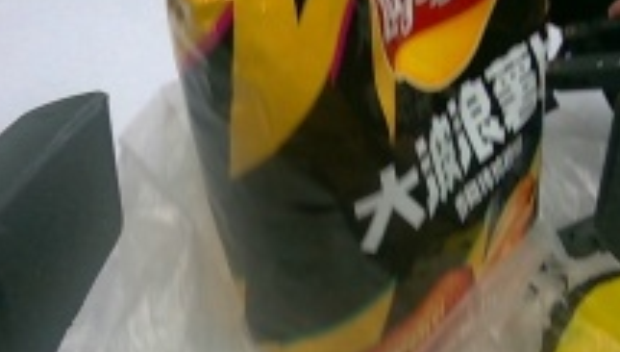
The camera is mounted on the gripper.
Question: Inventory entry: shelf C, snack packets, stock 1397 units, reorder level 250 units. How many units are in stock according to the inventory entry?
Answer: 1397 units

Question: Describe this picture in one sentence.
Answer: A blurry close-up shows a black and yellow snack package with white Chinese characters, in or against a translucent plastic bag, with dark gripper parts at the edges.

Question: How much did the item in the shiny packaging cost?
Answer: The photo doesn't show a price, so I can't tell.

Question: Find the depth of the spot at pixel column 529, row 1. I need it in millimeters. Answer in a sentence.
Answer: The camera is 191 millimeters from the spot at pixel column 529, row 1.

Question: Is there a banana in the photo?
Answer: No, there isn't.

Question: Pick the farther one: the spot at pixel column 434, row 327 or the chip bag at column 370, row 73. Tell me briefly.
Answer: I'd go with the spot at pixel column 434, row 327.

